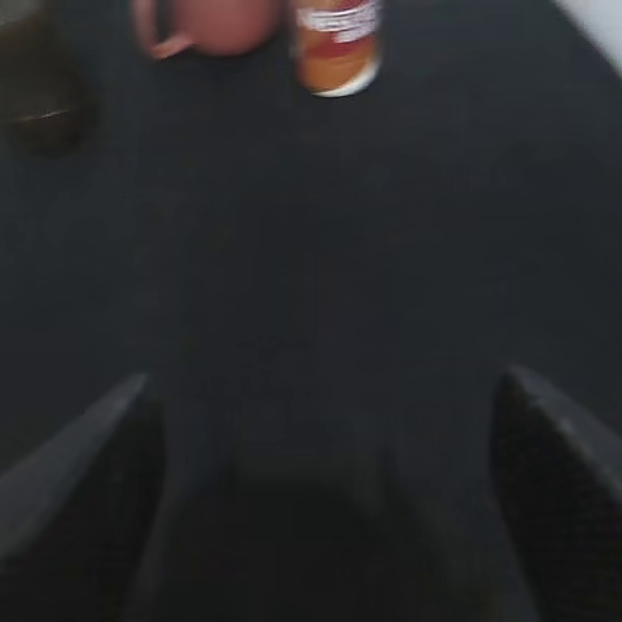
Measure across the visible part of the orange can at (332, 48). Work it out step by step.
Real size ≈ 5.5 cm
Opposite edges: (293, 48), (377, 48)
Size in pixels = 377 - 293 = 84 px
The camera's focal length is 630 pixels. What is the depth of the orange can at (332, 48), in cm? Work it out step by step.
Distance from the camera = focal length · real size / size in pixels = 630 · 5.5 / 84 = 41.2 cm
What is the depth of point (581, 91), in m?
0.414
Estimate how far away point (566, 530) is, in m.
0.088
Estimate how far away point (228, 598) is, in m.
0.254
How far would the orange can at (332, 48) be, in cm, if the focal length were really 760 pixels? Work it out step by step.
Distance from the camera = focal length · real size / size in pixels = 760 · 5.5 / 84 = 49.8 cm
